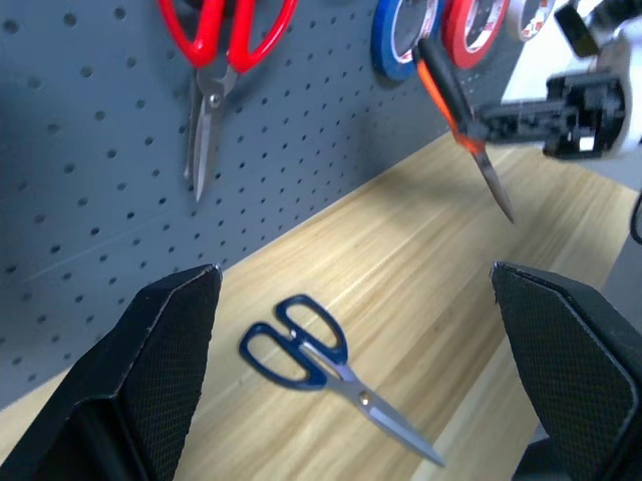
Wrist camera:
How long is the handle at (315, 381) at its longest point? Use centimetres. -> ~7.4 centimetres
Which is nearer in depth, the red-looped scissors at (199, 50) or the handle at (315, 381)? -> the red-looped scissors
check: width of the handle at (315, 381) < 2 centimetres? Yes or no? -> no
